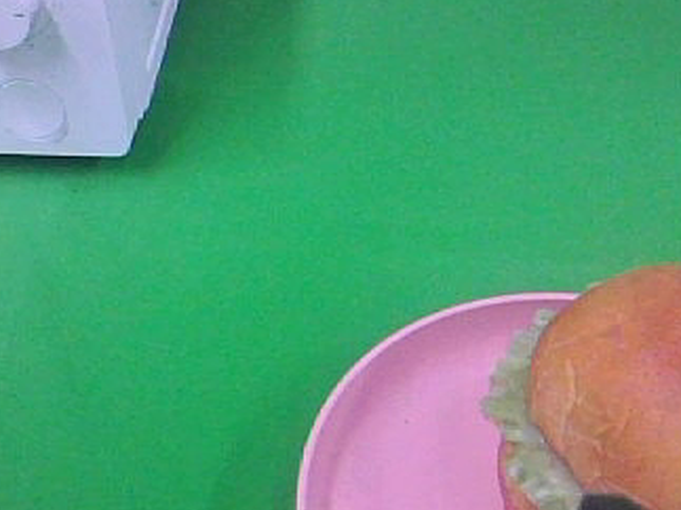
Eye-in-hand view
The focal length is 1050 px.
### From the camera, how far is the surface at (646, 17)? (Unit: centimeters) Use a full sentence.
Measured from the camera, the surface at (646, 17) is 62.3 cm away.

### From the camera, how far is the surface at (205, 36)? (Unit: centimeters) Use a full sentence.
Measured from the camera, the surface at (205, 36) is 61.5 cm away.

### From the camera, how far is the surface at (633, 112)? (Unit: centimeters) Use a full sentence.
Measured from the camera, the surface at (633, 112) is 56.5 cm away.

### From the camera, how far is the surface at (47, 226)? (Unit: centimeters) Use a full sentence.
Measured from the camera, the surface at (47, 226) is 50.5 cm away.

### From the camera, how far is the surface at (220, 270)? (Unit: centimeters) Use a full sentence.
Measured from the camera, the surface at (220, 270) is 48.5 cm away.

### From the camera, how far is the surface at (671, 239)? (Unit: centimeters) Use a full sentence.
Measured from the camera, the surface at (671, 239) is 50.0 cm away.

